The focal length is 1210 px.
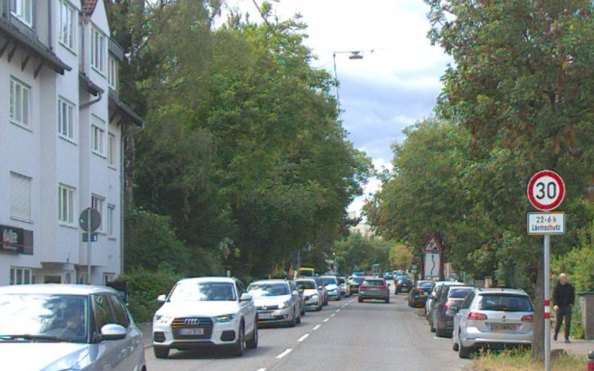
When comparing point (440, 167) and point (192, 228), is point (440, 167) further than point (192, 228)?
No

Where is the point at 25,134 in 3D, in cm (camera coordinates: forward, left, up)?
(3662, 795, 139)

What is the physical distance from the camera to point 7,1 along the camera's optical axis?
3545 centimetres

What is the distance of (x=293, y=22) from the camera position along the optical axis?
64072 mm

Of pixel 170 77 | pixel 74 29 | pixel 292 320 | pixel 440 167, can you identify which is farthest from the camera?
pixel 170 77

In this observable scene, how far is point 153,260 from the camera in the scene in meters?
51.1

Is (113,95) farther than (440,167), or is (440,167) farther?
(440,167)

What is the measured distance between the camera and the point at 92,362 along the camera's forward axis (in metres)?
11.0

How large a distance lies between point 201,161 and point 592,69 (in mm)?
37234

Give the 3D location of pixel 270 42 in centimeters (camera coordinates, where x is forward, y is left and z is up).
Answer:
(6149, 128, 679)

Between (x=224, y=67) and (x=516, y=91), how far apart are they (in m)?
36.3

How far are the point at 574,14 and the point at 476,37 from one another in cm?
158

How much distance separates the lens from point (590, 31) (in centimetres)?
1867

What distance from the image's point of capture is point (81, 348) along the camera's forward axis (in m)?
11.1

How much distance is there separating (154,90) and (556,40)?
37.0 m

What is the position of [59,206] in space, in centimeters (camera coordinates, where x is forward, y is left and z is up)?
(3831, 731, -67)

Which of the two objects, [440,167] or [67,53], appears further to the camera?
[440,167]

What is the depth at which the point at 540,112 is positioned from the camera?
62.1 feet

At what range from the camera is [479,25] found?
71.7 ft

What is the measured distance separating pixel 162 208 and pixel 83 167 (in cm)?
1212

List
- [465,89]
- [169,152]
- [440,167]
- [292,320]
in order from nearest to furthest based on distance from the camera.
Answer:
[465,89] → [292,320] → [440,167] → [169,152]

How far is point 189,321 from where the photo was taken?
24.9 meters

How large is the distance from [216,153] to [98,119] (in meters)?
11.5
